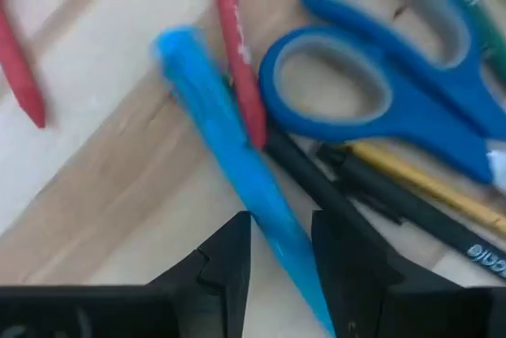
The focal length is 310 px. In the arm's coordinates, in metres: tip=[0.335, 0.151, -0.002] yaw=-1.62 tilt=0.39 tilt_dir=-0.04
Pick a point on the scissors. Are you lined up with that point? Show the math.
Scissors: at (438, 109)
Spot straight below the gripper: (282, 223)
Error right in the image ≈ 0.056 m
Error up in the image ≈ 0.041 m
Image right, in the arm's axes = (cos(yaw), sin(yaw)) = (cos(-1.62), sin(-1.62)) = (-0.049, -0.999)
Image up, in the arm's axes = (-sin(yaw), cos(yaw)) = (0.999, -0.049)
Move = error right · image right + error up · image up = 0.056 · (-0.049, -0.999) + 0.041 · (0.999, -0.049) = (0.038, -0.058) m
Target = tip + move = (0.335, 0.151) + (0.038, -0.058) = (0.373, 0.093) m
Distance to move = √(0.038² + (-0.058)²) = 0.069 m
Lined up (within 0.02 m)? 0.069 ≥ 0.02, so no
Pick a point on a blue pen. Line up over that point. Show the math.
Blue pen: at (192, 73)
Spot straight below the gripper: (282, 223)
Error right in the image ≈ -0.032 m
Error up in the image ≈ 0.053 m
Image right, in the arm's axes = (cos(yaw), sin(yaw)) = (cos(-1.62), sin(-1.62)) = (-0.049, -0.999)
Image up, in the arm's axes = (-sin(yaw), cos(yaw)) = (0.999, -0.049)
Move = error right · image right + error up · image up = -0.032 · (-0.049, -0.999) + 0.053 · (0.999, -0.049) = (0.055, 0.029) m
Target = tip + move = (0.335, 0.151) + (0.055, 0.029) = (0.390, 0.180) m
Distance to move = √(0.055² + 0.029²) = 0.062 m
Lined up to begin with (within 0.02 m)? 0.062 ≥ 0.02, so no
